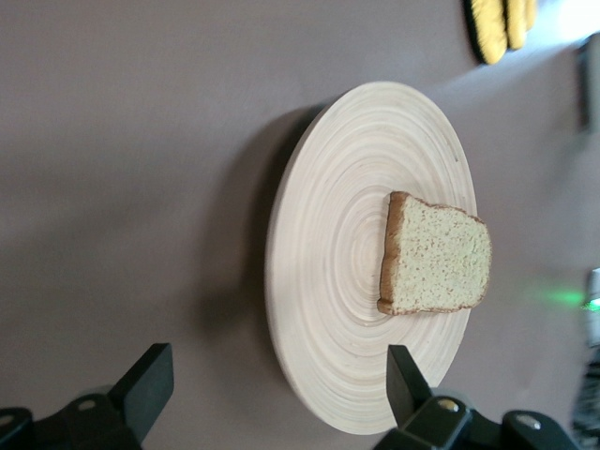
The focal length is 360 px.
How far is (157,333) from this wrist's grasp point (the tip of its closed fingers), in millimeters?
94

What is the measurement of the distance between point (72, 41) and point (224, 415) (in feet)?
0.800

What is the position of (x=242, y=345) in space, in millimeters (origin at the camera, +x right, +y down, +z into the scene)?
(-43, 83, 260)

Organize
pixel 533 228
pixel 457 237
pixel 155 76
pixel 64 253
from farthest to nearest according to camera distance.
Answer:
pixel 533 228
pixel 457 237
pixel 155 76
pixel 64 253

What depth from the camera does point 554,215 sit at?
2.580 feet

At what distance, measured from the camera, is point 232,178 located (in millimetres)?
252

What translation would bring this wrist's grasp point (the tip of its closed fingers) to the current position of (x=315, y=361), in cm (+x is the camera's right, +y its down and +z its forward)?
(2.0, 3.9, 11.3)

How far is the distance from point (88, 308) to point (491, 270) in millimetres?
550

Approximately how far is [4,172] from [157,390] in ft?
0.416

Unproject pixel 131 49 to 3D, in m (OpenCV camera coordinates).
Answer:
(-0.098, -0.103, 0.205)

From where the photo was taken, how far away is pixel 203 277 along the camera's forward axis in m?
0.239

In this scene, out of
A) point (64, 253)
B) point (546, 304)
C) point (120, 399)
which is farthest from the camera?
point (546, 304)

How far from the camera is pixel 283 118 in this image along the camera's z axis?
28.3 centimetres

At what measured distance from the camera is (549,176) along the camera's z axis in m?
0.760

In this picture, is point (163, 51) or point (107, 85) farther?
point (163, 51)

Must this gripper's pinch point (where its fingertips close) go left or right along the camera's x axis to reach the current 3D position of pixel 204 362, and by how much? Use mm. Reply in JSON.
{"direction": "left", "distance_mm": 55}

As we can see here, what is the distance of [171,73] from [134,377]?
0.177 meters

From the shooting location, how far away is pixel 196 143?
233mm

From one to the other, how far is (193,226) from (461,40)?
44.9cm

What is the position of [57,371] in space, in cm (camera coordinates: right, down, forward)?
(-12.5, 7.3, 18.4)

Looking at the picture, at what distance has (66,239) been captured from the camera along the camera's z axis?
0.186 m

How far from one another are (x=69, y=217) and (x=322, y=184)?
6.50 inches

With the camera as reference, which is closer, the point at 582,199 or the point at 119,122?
the point at 119,122

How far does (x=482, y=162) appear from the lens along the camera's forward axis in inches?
20.90

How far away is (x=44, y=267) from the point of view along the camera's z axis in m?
0.180

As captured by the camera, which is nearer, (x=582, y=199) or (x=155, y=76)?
(x=155, y=76)

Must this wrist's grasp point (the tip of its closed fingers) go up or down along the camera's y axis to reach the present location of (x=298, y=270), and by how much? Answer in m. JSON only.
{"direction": "up", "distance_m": 0.032}
